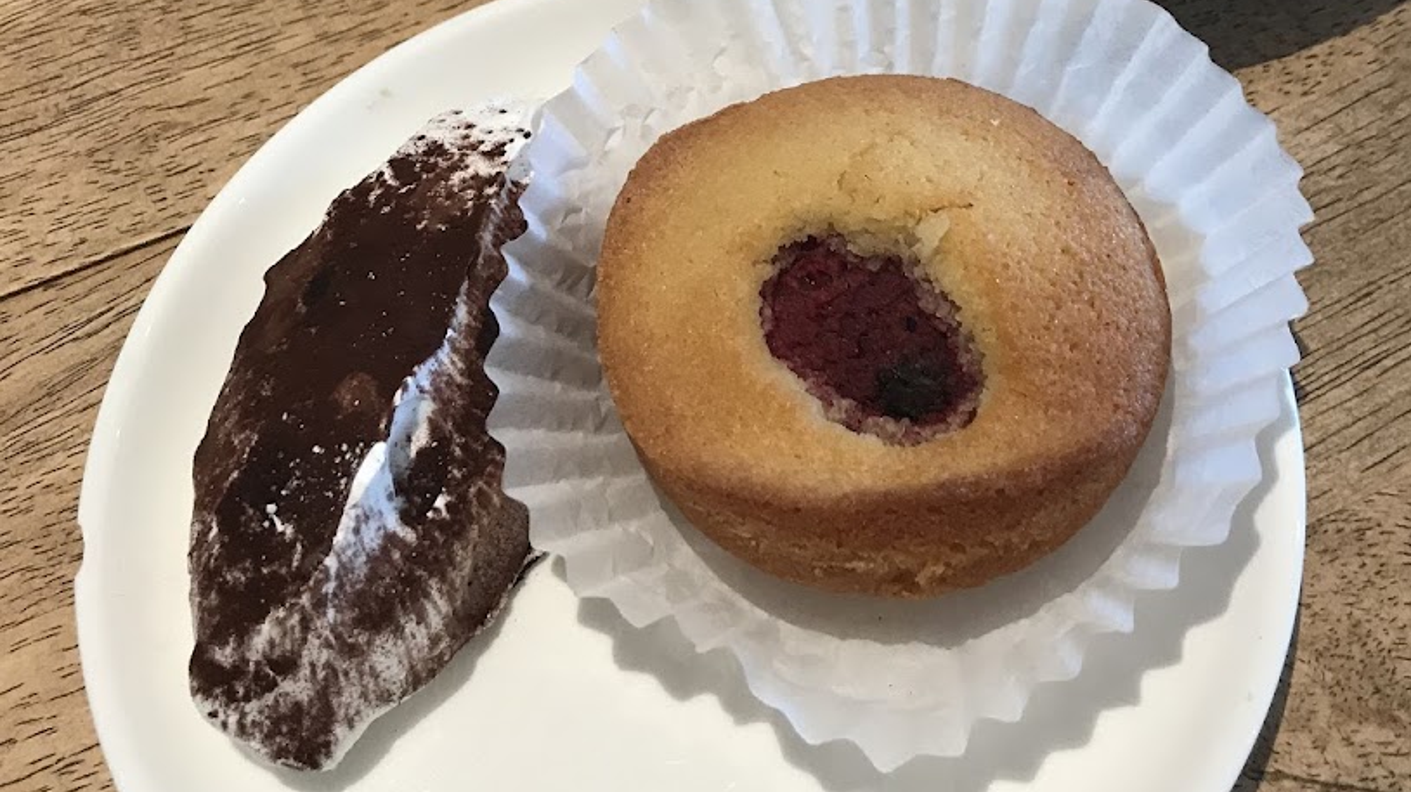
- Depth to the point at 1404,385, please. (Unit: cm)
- 29.6 cm
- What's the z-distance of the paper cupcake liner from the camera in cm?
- 30.5 cm
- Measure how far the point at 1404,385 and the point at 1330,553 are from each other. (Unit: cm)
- 2.6 cm
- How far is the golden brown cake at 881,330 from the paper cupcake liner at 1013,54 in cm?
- 5.1 cm
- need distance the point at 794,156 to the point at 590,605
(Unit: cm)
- 6.1 cm
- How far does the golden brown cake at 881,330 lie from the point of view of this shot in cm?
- 27.2 cm
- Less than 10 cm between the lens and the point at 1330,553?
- no
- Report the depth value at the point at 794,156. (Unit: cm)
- 28.0 cm
